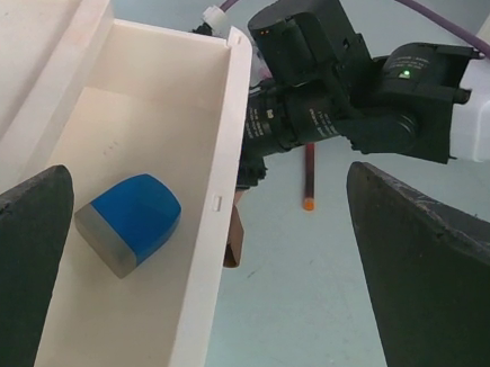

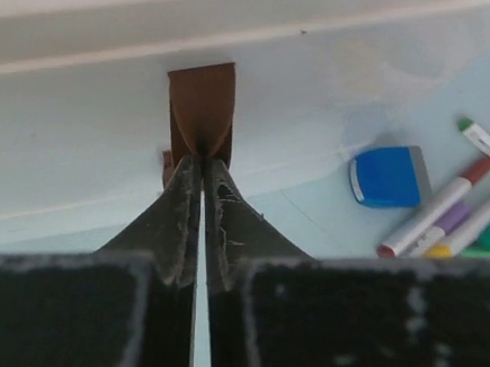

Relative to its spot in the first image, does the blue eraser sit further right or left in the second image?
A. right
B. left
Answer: A.
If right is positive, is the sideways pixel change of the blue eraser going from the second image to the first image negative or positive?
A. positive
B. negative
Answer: B.
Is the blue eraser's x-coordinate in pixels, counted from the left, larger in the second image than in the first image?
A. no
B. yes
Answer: B.
